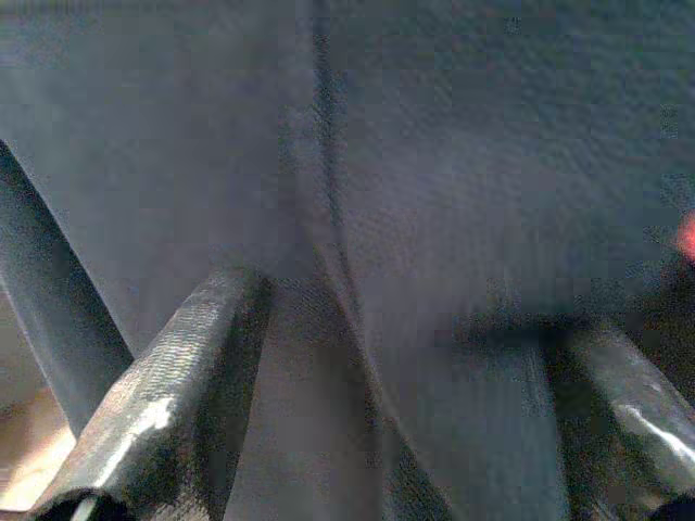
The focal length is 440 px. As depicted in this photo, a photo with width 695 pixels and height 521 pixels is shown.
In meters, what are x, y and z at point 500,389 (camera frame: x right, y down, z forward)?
(0.024, 0.021, 0.070)

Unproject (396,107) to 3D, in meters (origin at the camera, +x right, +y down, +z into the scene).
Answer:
(0.007, -0.023, 0.066)

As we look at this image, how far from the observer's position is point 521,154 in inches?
2.40

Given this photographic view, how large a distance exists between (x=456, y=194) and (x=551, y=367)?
0.106 feet

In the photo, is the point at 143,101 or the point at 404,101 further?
the point at 143,101

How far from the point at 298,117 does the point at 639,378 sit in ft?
0.223

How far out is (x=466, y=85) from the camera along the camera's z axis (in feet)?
0.203

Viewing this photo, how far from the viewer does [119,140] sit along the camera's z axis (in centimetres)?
11.1

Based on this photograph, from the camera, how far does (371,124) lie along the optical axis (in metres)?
0.068

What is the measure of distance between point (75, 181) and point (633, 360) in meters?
0.141

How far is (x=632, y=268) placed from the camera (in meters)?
0.064

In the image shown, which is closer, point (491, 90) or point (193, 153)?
point (491, 90)

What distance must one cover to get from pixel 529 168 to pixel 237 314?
0.052 meters

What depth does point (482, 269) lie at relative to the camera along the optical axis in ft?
0.209

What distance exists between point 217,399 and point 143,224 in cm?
7.3

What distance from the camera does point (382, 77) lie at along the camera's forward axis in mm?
66

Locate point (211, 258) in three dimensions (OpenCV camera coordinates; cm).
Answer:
(-3.6, 0.0, 11.4)

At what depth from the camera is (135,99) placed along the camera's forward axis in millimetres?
103

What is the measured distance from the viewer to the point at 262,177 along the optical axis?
95 mm

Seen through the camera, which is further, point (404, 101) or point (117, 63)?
point (117, 63)

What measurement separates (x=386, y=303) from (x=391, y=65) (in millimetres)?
37
